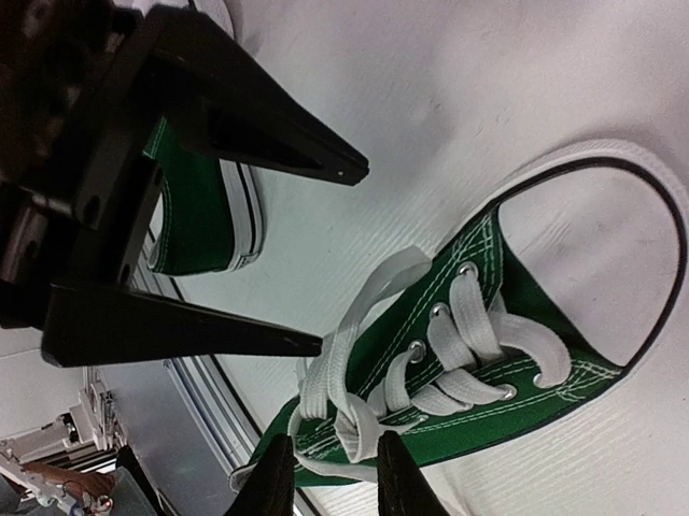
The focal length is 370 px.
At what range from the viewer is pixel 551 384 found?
102mm

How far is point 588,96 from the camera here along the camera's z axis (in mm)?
115

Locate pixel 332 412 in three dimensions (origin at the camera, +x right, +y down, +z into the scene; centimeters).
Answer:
(-0.2, 5.8, 13.0)

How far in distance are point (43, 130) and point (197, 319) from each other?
67mm

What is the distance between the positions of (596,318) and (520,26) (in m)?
0.124

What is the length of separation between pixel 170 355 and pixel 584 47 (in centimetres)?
18.3

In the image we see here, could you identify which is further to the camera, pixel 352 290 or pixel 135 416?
pixel 135 416

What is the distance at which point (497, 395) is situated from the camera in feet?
0.372

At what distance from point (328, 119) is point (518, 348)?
0.157m

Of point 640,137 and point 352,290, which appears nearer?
point 640,137

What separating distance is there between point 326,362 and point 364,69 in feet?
0.493

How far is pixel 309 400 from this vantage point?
0.434 ft

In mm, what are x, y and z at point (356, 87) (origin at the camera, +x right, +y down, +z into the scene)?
(11, -93, 187)

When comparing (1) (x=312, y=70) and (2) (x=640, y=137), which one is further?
(1) (x=312, y=70)

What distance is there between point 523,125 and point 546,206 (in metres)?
0.055

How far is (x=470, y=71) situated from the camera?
5.74 inches

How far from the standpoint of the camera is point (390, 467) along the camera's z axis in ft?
0.243

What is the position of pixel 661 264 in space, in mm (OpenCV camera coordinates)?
(94, 2, 79)

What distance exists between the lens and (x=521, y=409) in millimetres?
119

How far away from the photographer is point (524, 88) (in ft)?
0.433

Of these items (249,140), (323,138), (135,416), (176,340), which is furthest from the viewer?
(135,416)

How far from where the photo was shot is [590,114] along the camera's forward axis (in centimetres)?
11.6

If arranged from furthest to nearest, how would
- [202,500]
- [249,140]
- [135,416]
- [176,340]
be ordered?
[135,416], [202,500], [249,140], [176,340]
